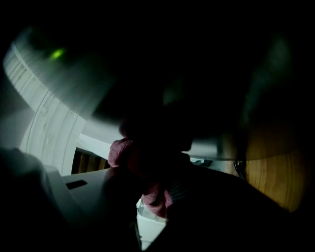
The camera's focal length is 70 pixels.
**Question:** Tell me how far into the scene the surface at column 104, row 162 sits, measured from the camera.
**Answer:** 4.8 feet

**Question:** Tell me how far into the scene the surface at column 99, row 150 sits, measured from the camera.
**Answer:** 3.1 feet

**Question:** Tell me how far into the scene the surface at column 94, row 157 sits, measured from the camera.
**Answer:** 4.3 feet

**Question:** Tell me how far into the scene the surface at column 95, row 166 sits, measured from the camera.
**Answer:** 4.3 feet

